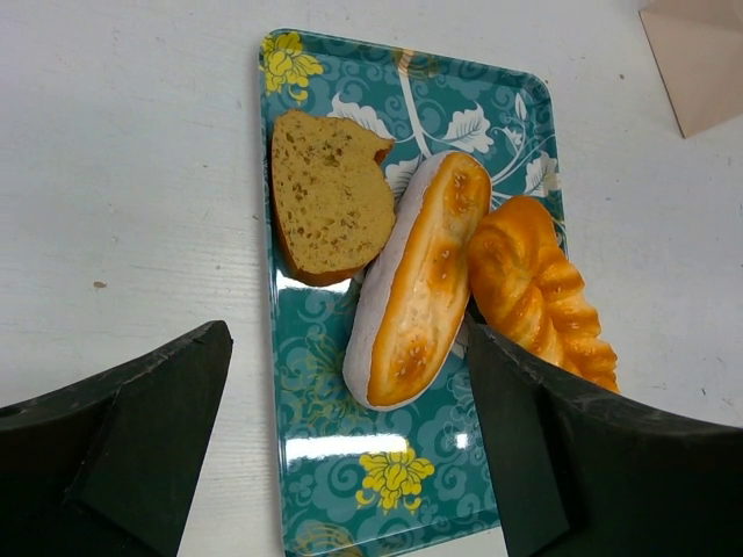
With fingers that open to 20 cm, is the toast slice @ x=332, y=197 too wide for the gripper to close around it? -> No.
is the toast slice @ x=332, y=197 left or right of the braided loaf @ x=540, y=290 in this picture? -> left
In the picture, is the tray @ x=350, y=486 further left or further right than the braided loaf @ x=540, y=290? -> left
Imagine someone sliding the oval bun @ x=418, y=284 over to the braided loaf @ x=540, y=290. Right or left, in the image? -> right
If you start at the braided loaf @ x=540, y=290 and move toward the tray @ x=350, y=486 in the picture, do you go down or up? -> down
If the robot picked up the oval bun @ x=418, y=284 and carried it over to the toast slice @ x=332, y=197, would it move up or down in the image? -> up
